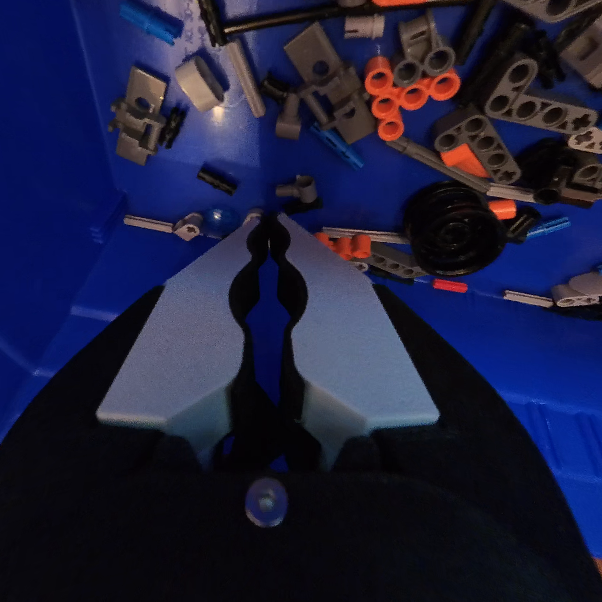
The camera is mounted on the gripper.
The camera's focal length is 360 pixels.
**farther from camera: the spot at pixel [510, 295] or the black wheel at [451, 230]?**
The spot at pixel [510, 295].

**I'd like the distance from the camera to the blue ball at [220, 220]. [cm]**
15.7 cm.

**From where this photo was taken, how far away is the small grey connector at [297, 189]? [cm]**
13.4 cm.

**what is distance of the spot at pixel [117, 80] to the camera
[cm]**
10.4 cm.

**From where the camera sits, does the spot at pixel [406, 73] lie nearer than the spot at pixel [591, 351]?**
Yes.

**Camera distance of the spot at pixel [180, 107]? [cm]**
11.2 cm.

